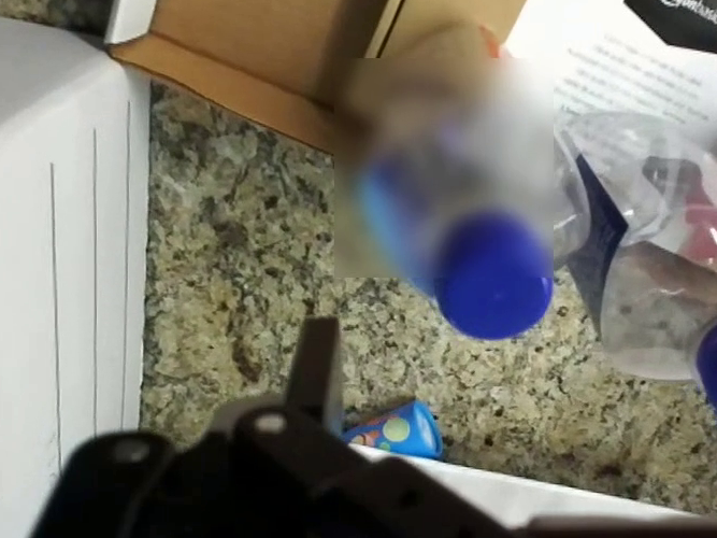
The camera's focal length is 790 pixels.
Estimate the extra distance from the camera to the small blue tube at (402, 429) compared with point (31, 70).
(1) 13.5 centimetres (2) 22.1 centimetres
1
What's farther from the viewpoint: point (133, 57) or point (532, 430)?
(1) point (532, 430) (2) point (133, 57)
1
Find the distance between point (601, 466) and the camera.
(1) 48.8 centimetres (2) 26.9 centimetres
1
How far away from the viewer does point (82, 26) sit?
(1) 25.5 centimetres (2) 83.6 centimetres (3) 56.3 centimetres (4) 37.9 centimetres
4
Along the viewing direction, how far away is point (500, 484)?
(1) 72.4 centimetres (2) 24.9 centimetres (3) 42.5 centimetres
3
Kindly provide the distance between point (133, 57) and the small blue tube at (402, 429).
(1) 11.5 centimetres (2) 23.9 centimetres (3) 103.4 centimetres (4) 49.7 centimetres
2
From point (82, 26), how far is point (417, 453)?
(1) 59.0 centimetres (2) 27.7 centimetres
2
